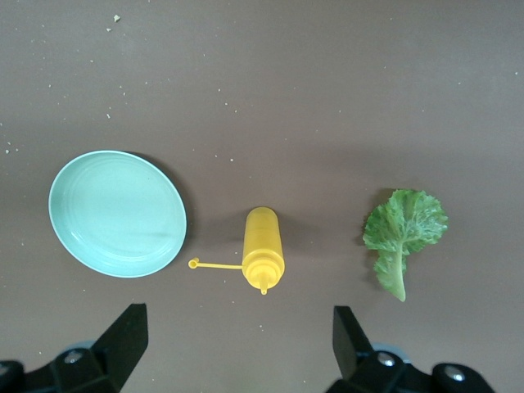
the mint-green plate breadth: 19.8 cm
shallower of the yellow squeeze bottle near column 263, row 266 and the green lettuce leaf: The yellow squeeze bottle
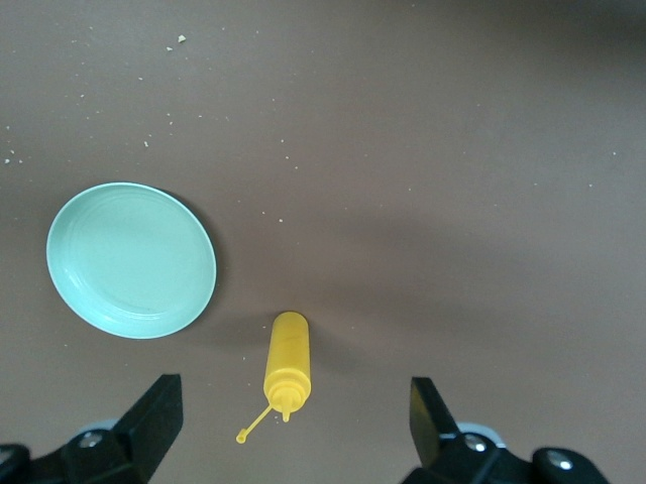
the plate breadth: 19.7 cm
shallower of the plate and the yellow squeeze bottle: The yellow squeeze bottle
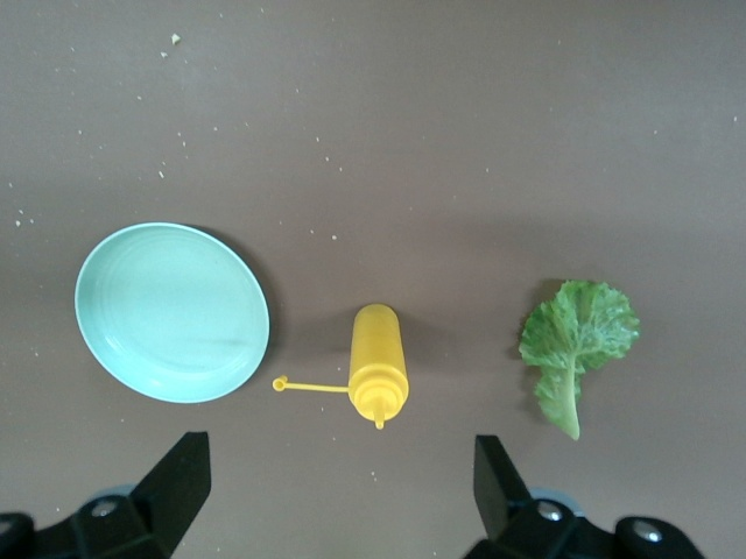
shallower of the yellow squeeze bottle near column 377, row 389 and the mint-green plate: The yellow squeeze bottle
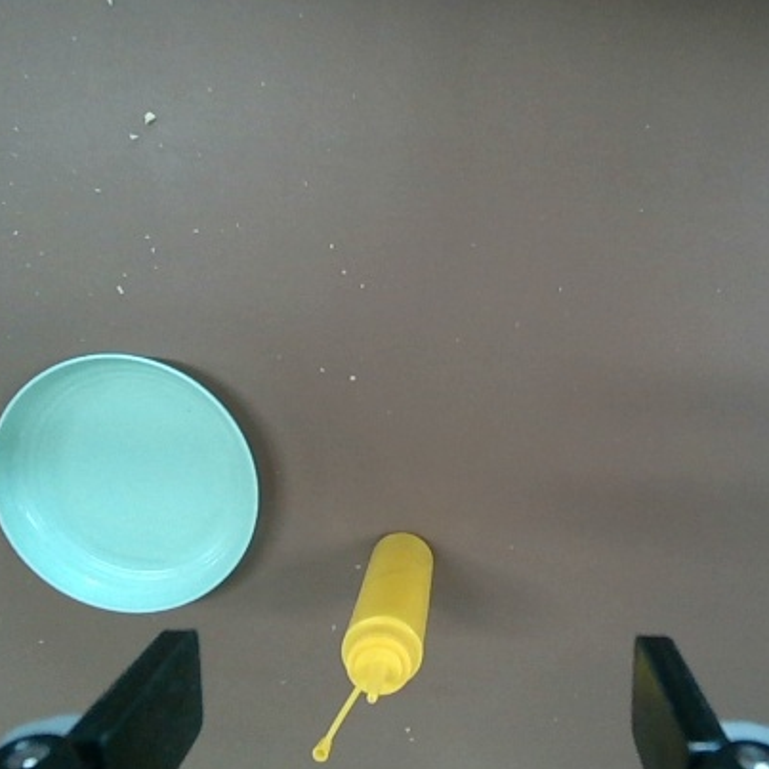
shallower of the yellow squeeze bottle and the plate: The yellow squeeze bottle
